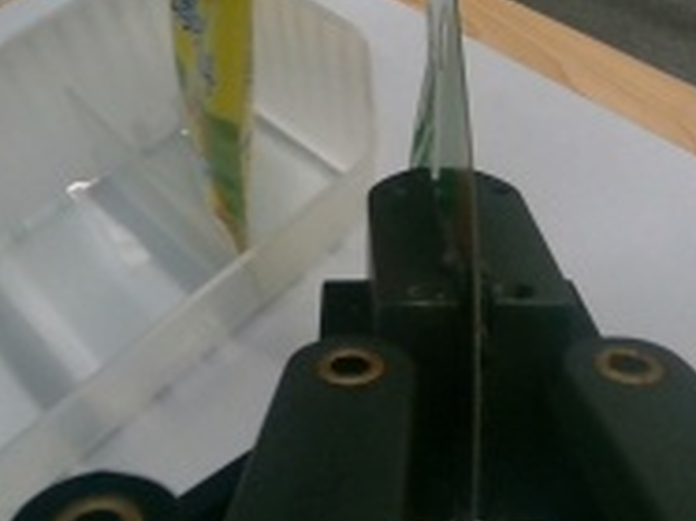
- Is point column 571, row 173 more remote from the camera than point column 679, row 426? Return a boolean.
= true
- In this image, which is closer: point column 117, row 362 or point column 437, row 426?
= point column 437, row 426
- Depth estimate for point column 374, row 392, please. (in meters) Just the number.
= 0.07
- Point column 381, row 158 — depth, in meters? Just the number.
= 0.41
- Depth to point column 292, row 280, please. (in meters) Just the number.
= 0.36
- How much distance lies between point column 374, row 392 and point column 571, row 173, point to point, in meters? Just the number.
= 0.34
